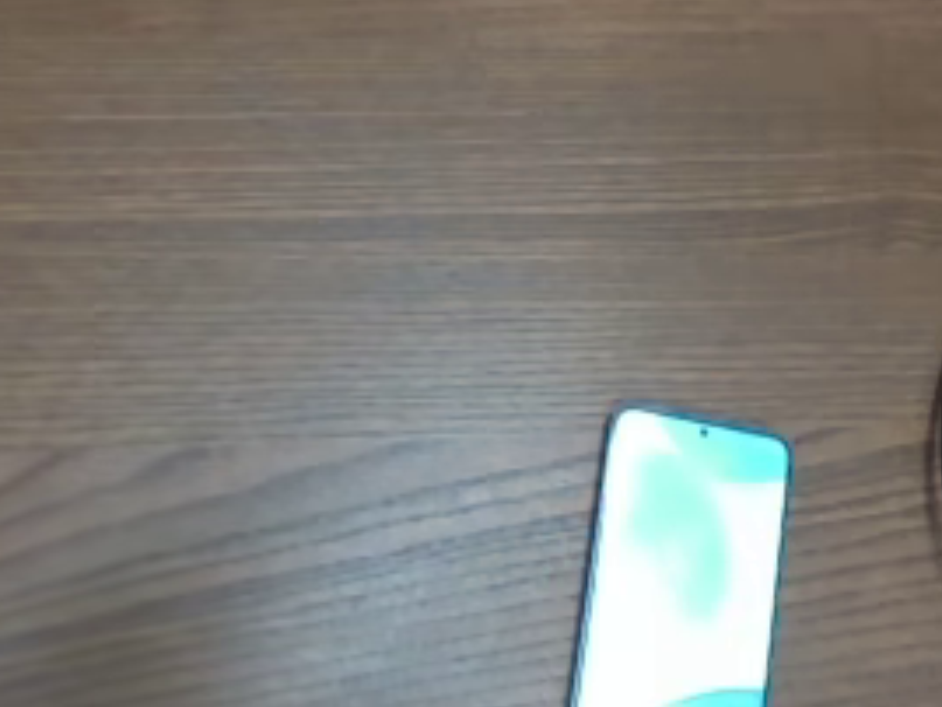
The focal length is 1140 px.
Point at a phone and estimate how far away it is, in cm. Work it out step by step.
Pixel: (691, 512)
Edges: (581, 610), (772, 635)
Span in the image = √((772 - 581)² + (635 - 610)²) = 193 px
Physical span ≈ 7.6 cm
Distance = focal length · physical span / span in the image = 1140 · 7.6 / 193 = 44.9 cm
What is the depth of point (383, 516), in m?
0.436
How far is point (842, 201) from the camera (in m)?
0.493
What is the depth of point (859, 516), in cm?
46.3
